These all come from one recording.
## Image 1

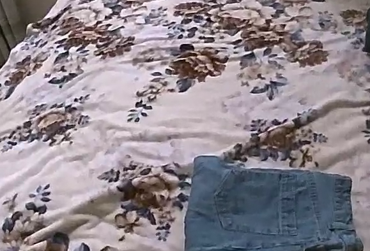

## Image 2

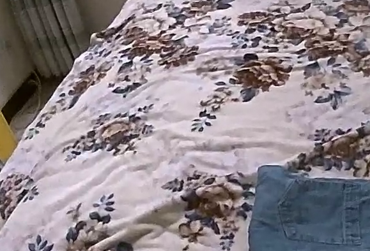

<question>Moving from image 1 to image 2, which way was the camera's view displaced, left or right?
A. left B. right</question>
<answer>A</answer>
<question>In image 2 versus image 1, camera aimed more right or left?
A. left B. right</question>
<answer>A</answer>
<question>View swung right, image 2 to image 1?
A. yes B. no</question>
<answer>A</answer>
